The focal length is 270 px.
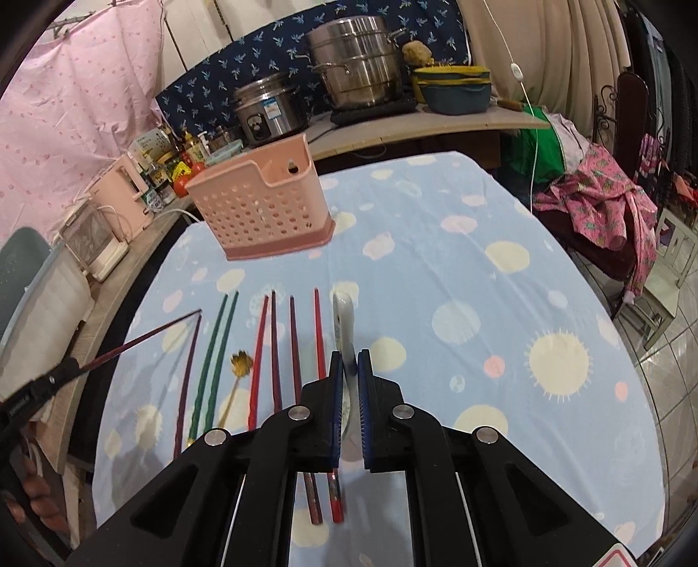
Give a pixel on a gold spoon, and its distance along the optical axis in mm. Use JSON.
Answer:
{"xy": [240, 367], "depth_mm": 257}

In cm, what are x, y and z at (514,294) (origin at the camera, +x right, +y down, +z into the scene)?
(16.3, 0.1, 23.6)

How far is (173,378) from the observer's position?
10.90 inches

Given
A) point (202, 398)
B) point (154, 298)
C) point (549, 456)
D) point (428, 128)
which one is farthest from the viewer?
point (428, 128)

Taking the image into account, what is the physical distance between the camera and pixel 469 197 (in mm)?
361

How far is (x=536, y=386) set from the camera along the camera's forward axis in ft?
0.568

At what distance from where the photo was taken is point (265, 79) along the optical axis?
0.683 m

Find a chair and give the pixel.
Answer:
[617, 259]

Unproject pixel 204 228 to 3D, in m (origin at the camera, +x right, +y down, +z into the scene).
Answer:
(-0.333, -0.148, 0.539)

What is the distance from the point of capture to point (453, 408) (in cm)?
18.6

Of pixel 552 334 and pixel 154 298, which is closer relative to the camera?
pixel 552 334

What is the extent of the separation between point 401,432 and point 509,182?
3.260ft

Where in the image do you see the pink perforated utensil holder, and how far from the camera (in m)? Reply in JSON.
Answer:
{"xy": [262, 210], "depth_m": 0.335}

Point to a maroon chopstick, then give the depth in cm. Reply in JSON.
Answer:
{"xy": [185, 384], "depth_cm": 26.7}

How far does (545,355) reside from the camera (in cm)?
18.6

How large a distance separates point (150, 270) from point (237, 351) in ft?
1.414

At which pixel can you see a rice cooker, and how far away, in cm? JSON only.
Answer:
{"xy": [266, 109], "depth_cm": 74.3}

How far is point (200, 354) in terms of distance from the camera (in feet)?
0.954

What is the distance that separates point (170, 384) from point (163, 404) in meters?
0.028

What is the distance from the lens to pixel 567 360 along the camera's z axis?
17.5cm

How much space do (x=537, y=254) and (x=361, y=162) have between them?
55.6 centimetres

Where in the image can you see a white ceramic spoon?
(343, 319)
